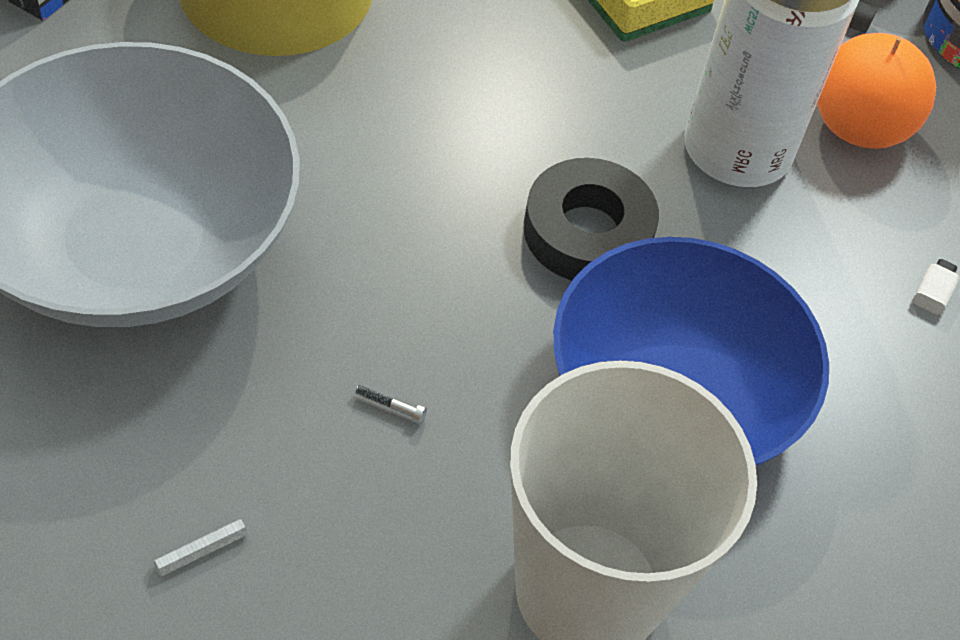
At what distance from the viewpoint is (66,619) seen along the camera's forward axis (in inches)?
22.86

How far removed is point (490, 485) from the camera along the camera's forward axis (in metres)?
0.633

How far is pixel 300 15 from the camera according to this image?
0.752 meters

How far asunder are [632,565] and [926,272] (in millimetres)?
233

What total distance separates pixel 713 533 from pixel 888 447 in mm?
160

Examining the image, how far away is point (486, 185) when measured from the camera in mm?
732

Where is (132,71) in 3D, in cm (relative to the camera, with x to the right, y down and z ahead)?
(-17.6, -12.6, 70.3)

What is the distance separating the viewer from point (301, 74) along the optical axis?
2.514ft

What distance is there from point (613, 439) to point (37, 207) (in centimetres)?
31.6

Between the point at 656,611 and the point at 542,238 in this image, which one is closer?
the point at 656,611

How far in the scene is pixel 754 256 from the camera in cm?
72.0

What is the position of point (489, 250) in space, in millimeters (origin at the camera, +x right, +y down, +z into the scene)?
(5, -35, 708)

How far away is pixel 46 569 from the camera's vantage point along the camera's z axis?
59.2 cm

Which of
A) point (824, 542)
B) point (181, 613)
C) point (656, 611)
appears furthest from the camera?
point (824, 542)

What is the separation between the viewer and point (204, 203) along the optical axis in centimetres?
70.4

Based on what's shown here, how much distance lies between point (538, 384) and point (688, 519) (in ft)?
0.398

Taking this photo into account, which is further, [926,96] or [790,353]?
[926,96]
